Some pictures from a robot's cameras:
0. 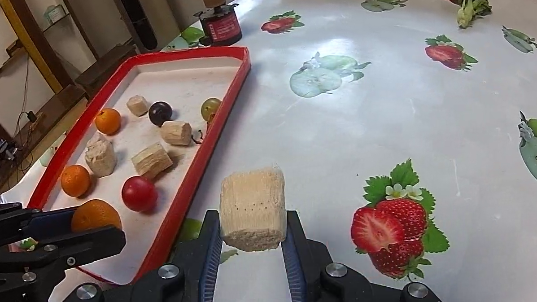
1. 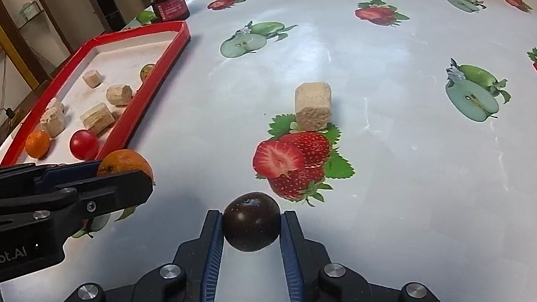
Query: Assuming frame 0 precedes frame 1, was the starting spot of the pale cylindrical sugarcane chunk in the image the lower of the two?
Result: yes
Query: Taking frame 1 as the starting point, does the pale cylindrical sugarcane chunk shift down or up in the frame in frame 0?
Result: down
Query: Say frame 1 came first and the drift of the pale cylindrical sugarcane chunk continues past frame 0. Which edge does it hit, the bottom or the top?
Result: the bottom
